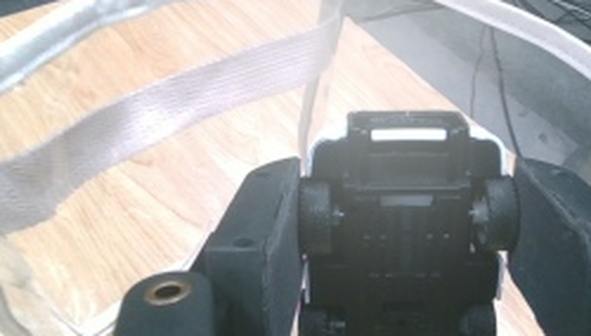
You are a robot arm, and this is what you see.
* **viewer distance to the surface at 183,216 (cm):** 35.9
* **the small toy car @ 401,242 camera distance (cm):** 9.7
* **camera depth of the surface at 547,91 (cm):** 139.8
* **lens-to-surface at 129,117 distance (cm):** 22.6
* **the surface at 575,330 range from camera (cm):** 7.0
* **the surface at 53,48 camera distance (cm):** 17.4
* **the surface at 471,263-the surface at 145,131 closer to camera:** surface at 471,263
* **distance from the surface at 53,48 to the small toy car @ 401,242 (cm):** 13.5
